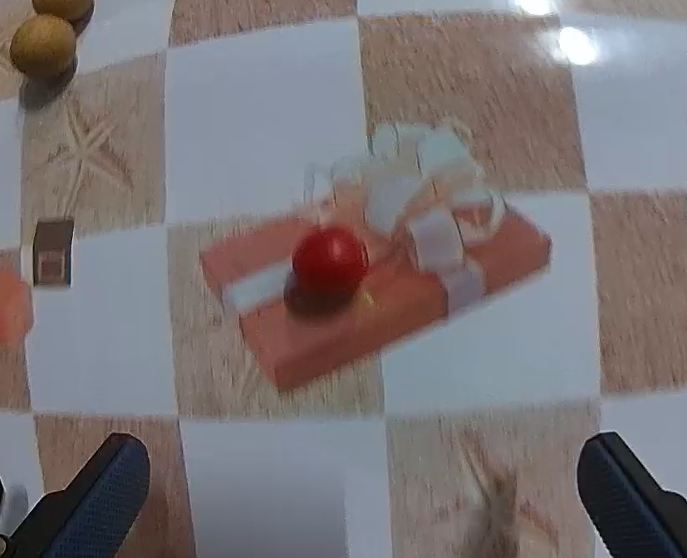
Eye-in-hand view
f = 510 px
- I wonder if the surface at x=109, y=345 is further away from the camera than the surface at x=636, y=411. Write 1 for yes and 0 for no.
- 1
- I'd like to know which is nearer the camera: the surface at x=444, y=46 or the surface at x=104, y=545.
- the surface at x=104, y=545
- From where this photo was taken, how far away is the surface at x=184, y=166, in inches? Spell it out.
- six inches
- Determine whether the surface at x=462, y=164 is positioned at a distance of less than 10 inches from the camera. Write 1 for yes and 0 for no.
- 1
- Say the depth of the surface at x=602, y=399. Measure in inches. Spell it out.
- five inches
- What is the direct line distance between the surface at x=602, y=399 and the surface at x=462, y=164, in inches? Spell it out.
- three inches
